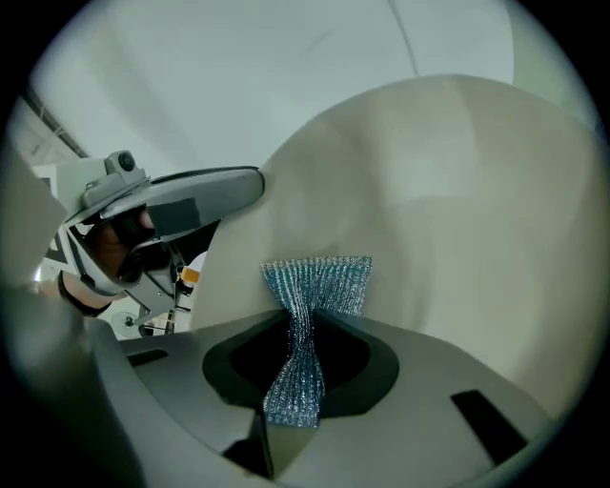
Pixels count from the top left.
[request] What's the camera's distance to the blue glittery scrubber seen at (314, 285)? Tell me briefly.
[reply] Close to 105 millimeters.
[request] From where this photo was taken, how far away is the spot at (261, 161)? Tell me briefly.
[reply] 236 millimeters.
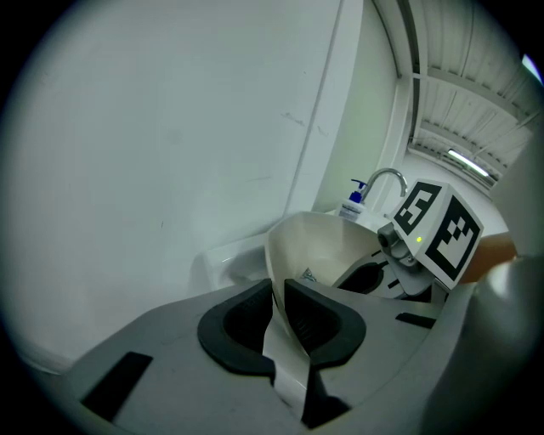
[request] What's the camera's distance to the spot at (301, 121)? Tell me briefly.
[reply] Close to 167 millimeters.
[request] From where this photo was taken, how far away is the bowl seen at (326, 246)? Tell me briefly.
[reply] 279 millimeters.
